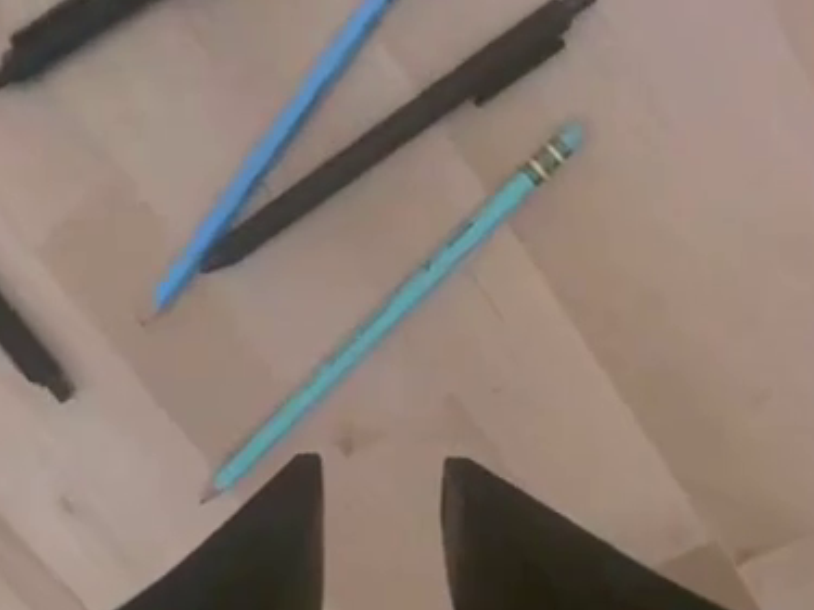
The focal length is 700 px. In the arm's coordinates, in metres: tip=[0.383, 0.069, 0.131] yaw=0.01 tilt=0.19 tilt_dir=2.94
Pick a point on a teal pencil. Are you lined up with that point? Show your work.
Teal pencil: at (389, 307)
Spot straight below the gripper: (432, 305)
Error right in the picture ≈ -0.014 m
Error up in the picture ≈ 0.000 m
Picture right, in the arm's axes = (cos(yaw), sin(yaw)) = (cos(0.01), sin(0.01)) = (1.000, 0.010)
Picture up, in the arm's axes = (-sin(yaw), cos(yaw)) = (-0.010, 1.000)
Move = error right * picture right + error up * picture up = -0.014 * (1.000, 0.010) + 0.000 * (-0.010, 1.000) = (-0.014, 0.000) m
Target = tip + move = (0.383, 0.069) + (-0.014, 0.000) = (0.369, 0.069) m
Distance to move = sqrt((-0.014)^2 + 0.000^2) = 0.014 m
Lined up (within 0.02 m)? 0.014 < 0.02, so yes
